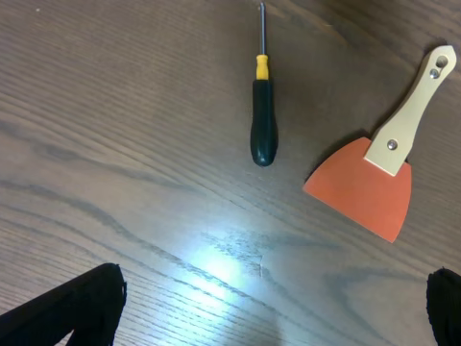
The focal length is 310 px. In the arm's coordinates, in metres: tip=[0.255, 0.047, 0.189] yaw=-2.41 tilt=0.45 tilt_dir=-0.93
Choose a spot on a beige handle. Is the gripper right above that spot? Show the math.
Beige handle: at (387, 153)
Going straight down, the gripper lands at: (267, 207)
Gap right in the picture ≈ 0.107 m
Gap up in the picture ≈ 0.052 m
Picture right, in the arm's axes = (cos(yaw), sin(yaw)) = (cos(-2.41), sin(-2.41)) = (-0.744, -0.668)
Picture up, in the arm's axes = (-sin(yaw), cos(yaw)) = (0.668, -0.744)
Move = gap right · picture right + gap up · picture up = 0.107 · (-0.744, -0.668) + 0.052 · (0.668, -0.744) = (-0.045, -0.110) m
New position = tip + move = (0.255, 0.047) + (-0.045, -0.110) = (0.210, -0.063) m
Distance to move = √((-0.045)² + (-0.110)²) = 0.119 m
Lined up (within 0.02 m)? 0.119 ≥ 0.02, so no
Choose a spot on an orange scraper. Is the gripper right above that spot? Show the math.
Orange scraper: at (359, 182)
Going straight down, the gripper lands at: (267, 207)
Gap right in the picture ≈ 0.082 m
Gap up in the picture ≈ 0.026 m
Picture right, in the arm's axes = (cos(yaw), sin(yaw)) = (cos(-2.41), sin(-2.41)) = (-0.744, -0.668)
Picture up, in the arm's axes = (-sin(yaw), cos(yaw)) = (0.668, -0.744)
Move = gap right · picture right + gap up · picture up = 0.082 · (-0.744, -0.668) + 0.026 · (0.668, -0.744) = (-0.044, -0.074) m
New position = tip + move = (0.255, 0.047) + (-0.044, -0.074) = (0.211, -0.027) m
Distance to move = √((-0.044)² + (-0.074)²) = 0.086 m
Lined up (within 0.02 m)? 0.086 ≥ 0.02, so no
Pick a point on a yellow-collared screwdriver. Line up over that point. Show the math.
Yellow-collared screwdriver: at (263, 133)
Going straight down, the gripper lands at: (267, 207)
Gap right in the picture ≈ -0.005 m
Gap up in the picture ≈ 0.068 m
Picture right, in the arm's axes = (cos(yaw), sin(yaw)) = (cos(-2.41), sin(-2.41)) = (-0.744, -0.668)
Picture up, in the arm's axes = (-sin(yaw), cos(yaw)) = (0.668, -0.744)
Move = gap right · picture right + gap up · picture up = -0.005 · (-0.744, -0.668) + 0.068 · (0.668, -0.744) = (0.049, -0.047) m
New position = tip + move = (0.255, 0.047) + (0.049, -0.047) = (0.304, 0.000) m
Distance to move = √(0.049² + (-0.047)²) = 0.068 m
Lined up before the move (within 0.02 m)? 0.068 ≥ 0.02, so no
